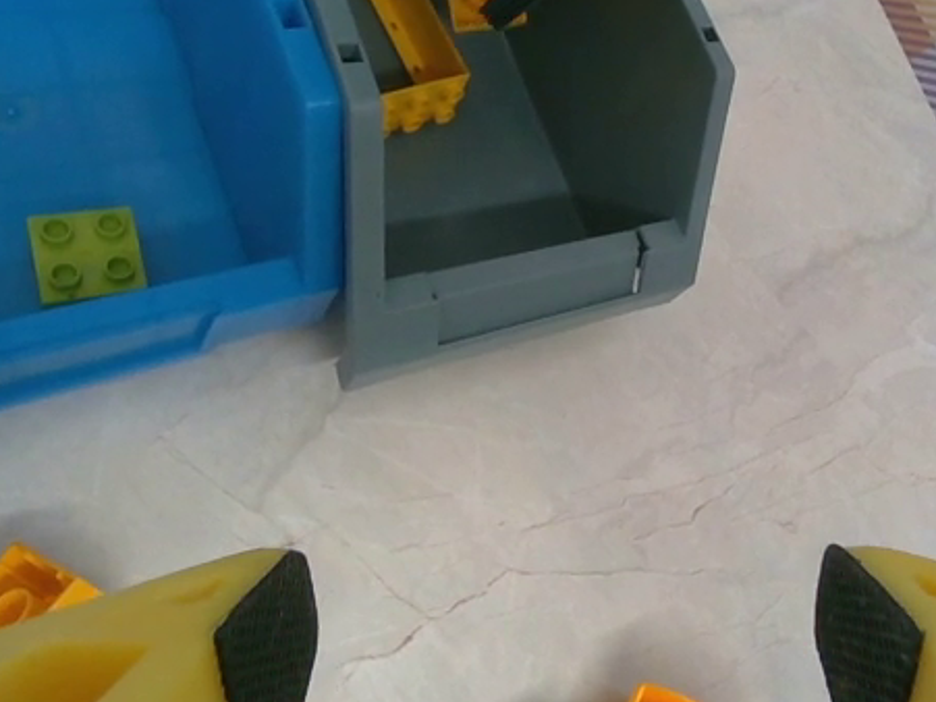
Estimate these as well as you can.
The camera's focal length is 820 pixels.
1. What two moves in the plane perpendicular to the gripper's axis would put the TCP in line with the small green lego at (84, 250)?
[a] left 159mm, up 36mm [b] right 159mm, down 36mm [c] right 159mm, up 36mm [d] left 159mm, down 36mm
[d]
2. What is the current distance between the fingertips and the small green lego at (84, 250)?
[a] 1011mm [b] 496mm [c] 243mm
[c]
